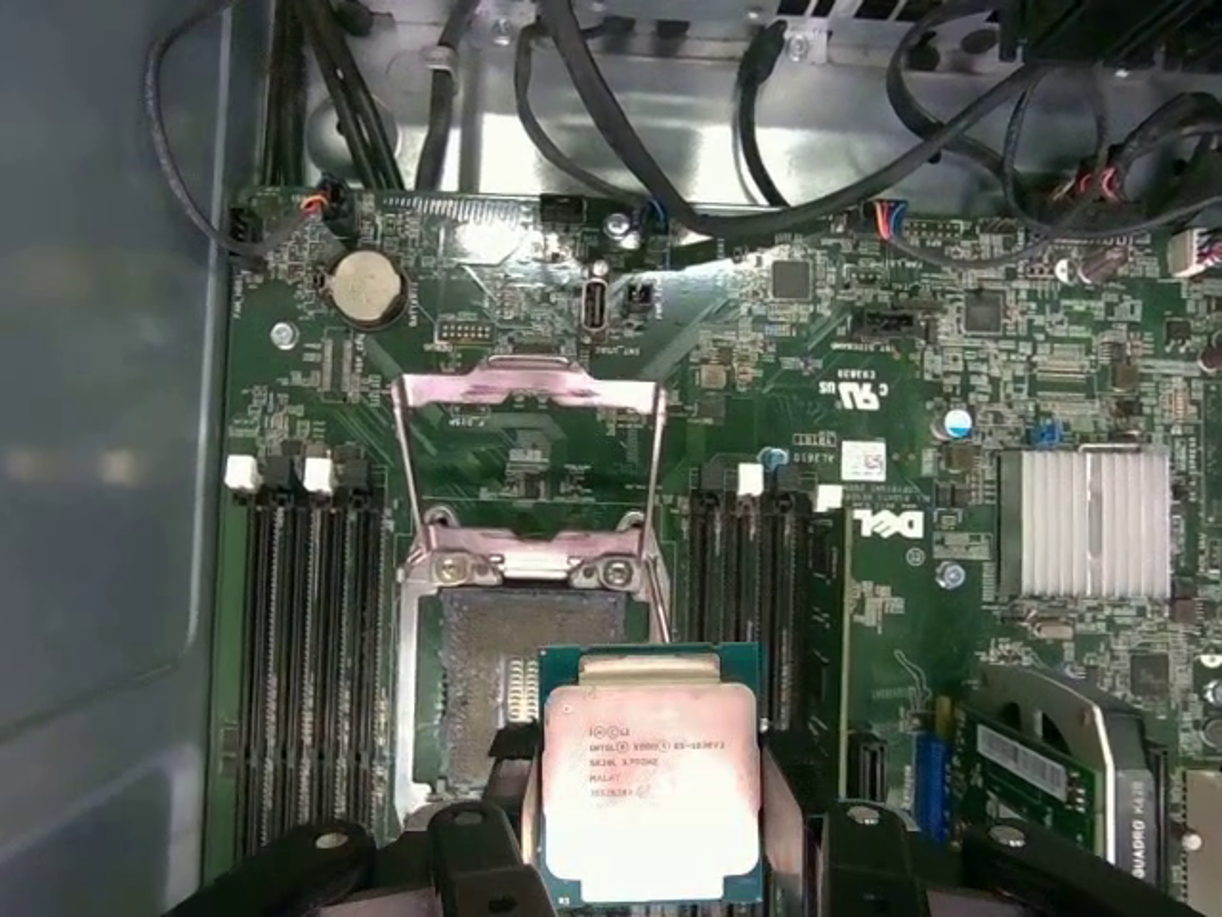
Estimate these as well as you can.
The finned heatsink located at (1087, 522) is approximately 48 mm in width.
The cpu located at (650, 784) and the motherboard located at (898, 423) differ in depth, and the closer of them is the cpu.
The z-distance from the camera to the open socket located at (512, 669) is 212 mm.
